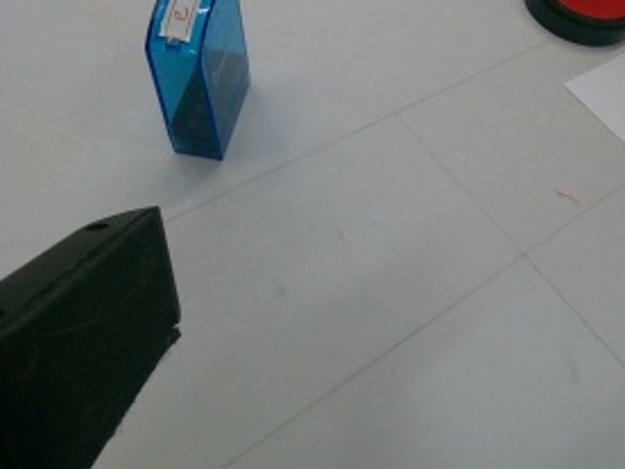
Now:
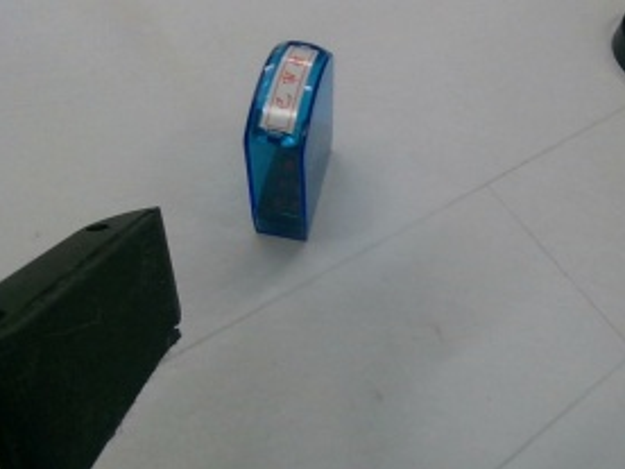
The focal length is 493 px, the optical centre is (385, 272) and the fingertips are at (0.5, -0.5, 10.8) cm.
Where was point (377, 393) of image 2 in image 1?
[281, 287]
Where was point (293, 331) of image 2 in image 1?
[205, 236]
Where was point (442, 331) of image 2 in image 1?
[345, 236]
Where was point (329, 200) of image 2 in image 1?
[245, 125]
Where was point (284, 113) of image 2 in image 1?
[181, 24]
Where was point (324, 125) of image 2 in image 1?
[237, 55]
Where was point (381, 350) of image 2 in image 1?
[287, 251]
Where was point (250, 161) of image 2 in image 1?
[156, 75]
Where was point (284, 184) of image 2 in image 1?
[199, 107]
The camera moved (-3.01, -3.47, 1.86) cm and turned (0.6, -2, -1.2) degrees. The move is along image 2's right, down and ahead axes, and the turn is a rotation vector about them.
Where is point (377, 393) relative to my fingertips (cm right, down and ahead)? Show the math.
In image 1: (281, 287)
Lens distortion: small
Without the rotation = (281, 287) rotated by (-0.6, 2, 1.2) degrees = (298, 290)
Shift in y = 290 - 393 = -103 px
Pixels from centre = 290 - 272 = 18 px
Depth = (focal length × move down - pixels from centre × move ahead) / shift = (493 × (-3.47) - 18 × 1.86) / (-103) = (-1710.71 - 33.48) / (-103) = -1744.19 / (-103) = 16.9 cm
Right of the camera = (x - centre x) × depth / focal length = (377 - 385) × 16.9 / 493 = -0.3 cm
Down from the camera = (y - centre y) × depth / focal length = (393 - 272) × 16.9 / 493 = 4.1 cm
From the fingertips = (right, down, depth) - fingertips = (-0.3, 4.1, 16.9) - (0.5, -0.5, 10.8) = (-0.8, 4.6, 6.1) cm
Between the fingers? no
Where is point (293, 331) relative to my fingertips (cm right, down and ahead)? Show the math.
In image 1: (205, 236)
Lens distortion: small
Without the rotation = (205, 236) rotated by (-0.6, 2, 1.2) degrees = (225, 238)
Shift in y = 238 - 331 = -93 px
Pixels from centre = 238 - 272 = -34 px
Depth = (focal length × move down - pixels from centre × move ahead) / shift = (493 × (-3.47) - (-34) × 1.86) / (-93) = (-1710.71 - (-63.24)) / (-93) = -1647.47 / (-93) = 17.7 cm
Right of the camera = (x - centre x) × depth / focal length = (293 - 385) × 17.7 / 493 = -3.3 cm
Down from the camera = (y - centre y) × depth / focal length = (331 - 272) × 17.7 / 493 = 2.1 cm
From the fingertips = (right, down, depth) - fingertips = (-3.3, 2.1, 17.7) - (0.5, -0.5, 10.8) = (-3.8, 2.6, 6.9) cm
Between the fingers? no
